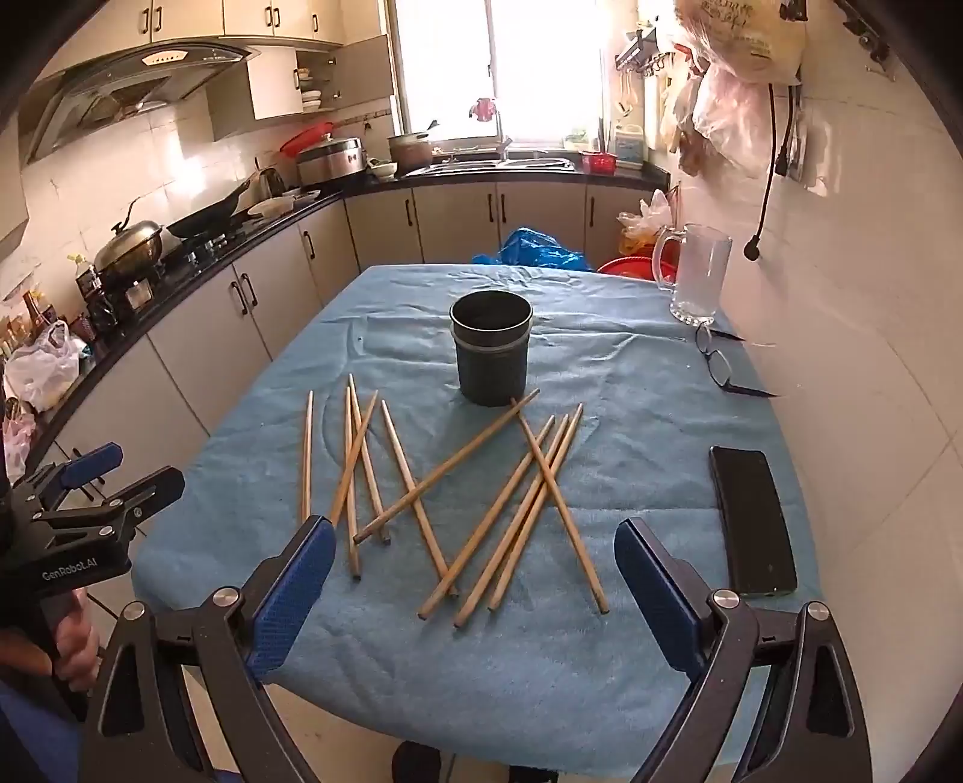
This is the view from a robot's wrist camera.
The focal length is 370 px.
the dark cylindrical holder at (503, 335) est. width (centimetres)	6.9
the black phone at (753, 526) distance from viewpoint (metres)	0.255
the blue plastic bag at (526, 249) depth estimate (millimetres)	954
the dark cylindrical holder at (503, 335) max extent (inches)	4.9
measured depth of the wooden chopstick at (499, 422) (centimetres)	36.3
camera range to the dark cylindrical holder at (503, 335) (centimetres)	33.2
